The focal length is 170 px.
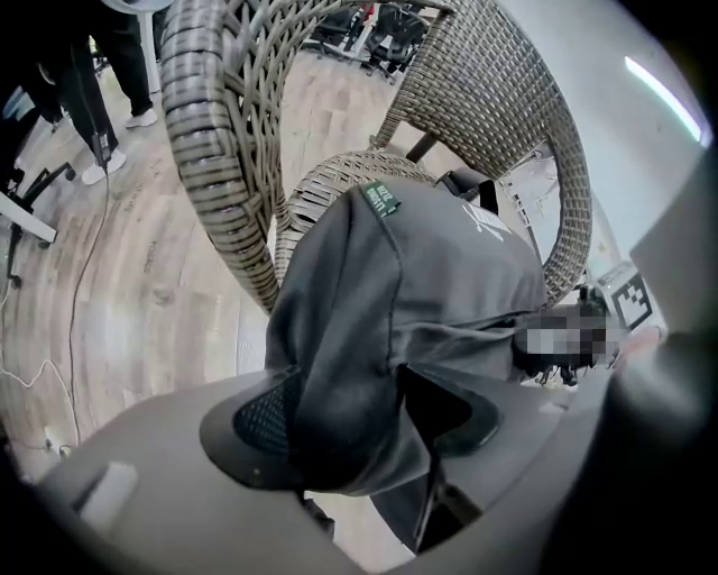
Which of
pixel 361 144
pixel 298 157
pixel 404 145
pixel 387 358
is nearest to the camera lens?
pixel 387 358

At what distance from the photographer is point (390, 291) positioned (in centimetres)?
9.6

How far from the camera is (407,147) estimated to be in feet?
3.039

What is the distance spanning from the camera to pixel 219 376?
0.385 m

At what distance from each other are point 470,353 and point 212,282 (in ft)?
1.990

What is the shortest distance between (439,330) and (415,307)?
2.0cm

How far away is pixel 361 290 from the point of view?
9.5 cm

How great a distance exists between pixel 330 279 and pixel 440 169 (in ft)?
4.943

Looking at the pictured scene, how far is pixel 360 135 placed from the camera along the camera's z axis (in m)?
0.783

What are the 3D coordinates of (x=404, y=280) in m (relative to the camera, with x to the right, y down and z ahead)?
(0.031, -0.002, 0.100)

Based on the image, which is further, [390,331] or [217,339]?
[217,339]

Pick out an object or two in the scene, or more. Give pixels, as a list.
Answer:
- small green label (381, 201)

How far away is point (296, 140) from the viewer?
0.611m

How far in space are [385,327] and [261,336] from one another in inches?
19.08

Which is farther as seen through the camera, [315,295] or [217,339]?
[217,339]

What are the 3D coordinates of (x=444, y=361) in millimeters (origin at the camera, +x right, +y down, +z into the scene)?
(55, 46, 89)

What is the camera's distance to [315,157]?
629 mm

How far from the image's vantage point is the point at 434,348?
3.56 inches
